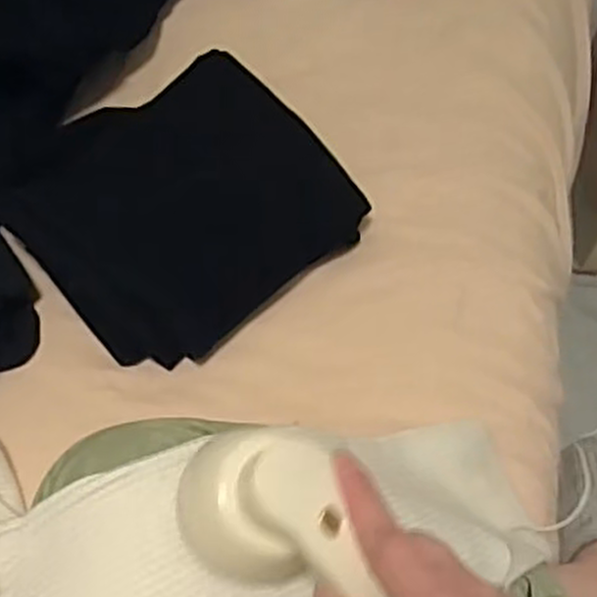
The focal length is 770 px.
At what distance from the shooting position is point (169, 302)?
0.651m

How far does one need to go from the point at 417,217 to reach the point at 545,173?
0.172m

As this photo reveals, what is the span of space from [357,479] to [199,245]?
349mm

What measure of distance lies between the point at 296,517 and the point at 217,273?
1.124 ft

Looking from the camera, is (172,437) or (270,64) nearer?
(172,437)

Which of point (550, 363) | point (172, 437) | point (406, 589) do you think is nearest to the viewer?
point (406, 589)

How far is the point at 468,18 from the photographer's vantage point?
0.877 m

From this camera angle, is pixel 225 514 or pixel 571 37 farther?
pixel 571 37

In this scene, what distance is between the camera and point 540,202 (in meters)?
0.796

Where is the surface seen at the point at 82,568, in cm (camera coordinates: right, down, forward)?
(-11.0, 13.7, 37.5)

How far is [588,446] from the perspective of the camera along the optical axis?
74.1cm

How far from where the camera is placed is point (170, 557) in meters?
0.379

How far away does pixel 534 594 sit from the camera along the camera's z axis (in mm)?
500

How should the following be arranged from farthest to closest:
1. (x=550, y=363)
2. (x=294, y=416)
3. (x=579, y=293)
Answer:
(x=579, y=293)
(x=550, y=363)
(x=294, y=416)

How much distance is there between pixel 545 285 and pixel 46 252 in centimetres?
45.6

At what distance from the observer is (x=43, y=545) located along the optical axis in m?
0.389

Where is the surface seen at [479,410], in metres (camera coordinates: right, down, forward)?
(0.149, 0.093, 0.633)

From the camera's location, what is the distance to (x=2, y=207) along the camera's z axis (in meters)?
0.721

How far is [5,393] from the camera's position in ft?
2.120

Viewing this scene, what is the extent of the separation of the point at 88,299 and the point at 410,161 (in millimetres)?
333

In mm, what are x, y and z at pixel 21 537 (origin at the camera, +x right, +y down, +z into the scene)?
(-149, 128, 397)

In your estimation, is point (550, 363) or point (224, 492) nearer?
point (224, 492)
